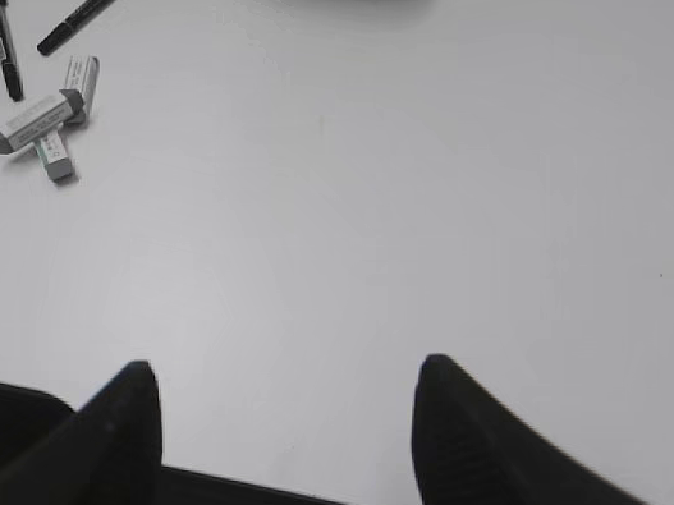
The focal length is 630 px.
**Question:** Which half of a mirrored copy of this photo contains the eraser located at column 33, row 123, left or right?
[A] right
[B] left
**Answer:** A

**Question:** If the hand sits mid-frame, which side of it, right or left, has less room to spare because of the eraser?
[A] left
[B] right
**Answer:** A

